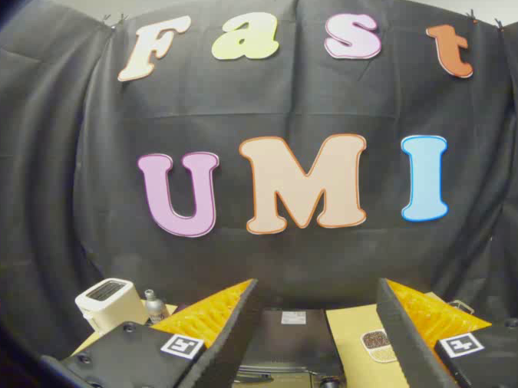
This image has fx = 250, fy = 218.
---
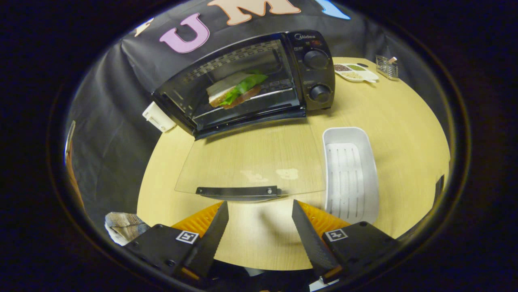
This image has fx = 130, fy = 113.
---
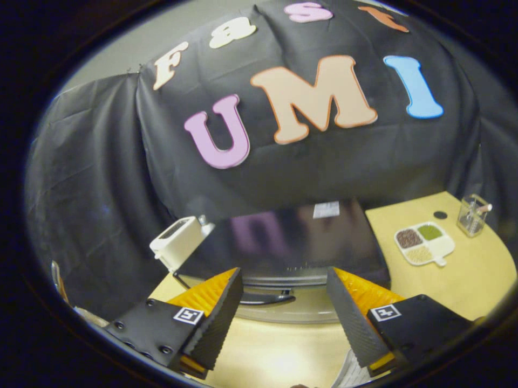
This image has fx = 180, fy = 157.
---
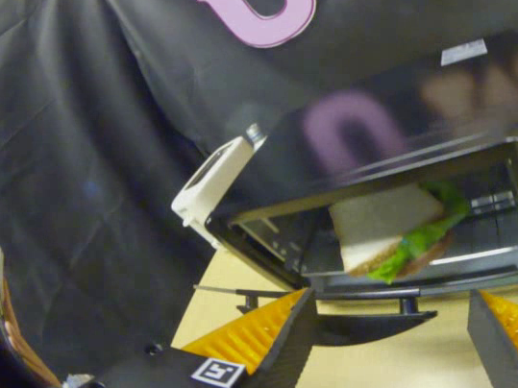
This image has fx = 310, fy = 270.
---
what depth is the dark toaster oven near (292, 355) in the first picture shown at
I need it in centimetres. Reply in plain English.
The camera is 35.1 cm from the dark toaster oven near (292, 355) in the first picture shown.
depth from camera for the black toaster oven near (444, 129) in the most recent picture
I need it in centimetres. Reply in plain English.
Its depth is about 16.0 cm.
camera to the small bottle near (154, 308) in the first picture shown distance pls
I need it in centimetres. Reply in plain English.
62.0 cm, roughly.
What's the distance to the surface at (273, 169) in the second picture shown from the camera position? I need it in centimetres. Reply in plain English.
About 21.6 cm from the camera.
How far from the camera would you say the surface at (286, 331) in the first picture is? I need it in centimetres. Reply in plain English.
Looks like 44.1 cm.
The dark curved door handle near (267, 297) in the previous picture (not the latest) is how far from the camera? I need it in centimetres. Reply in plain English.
Roughly 18.2 cm from the viewpoint.
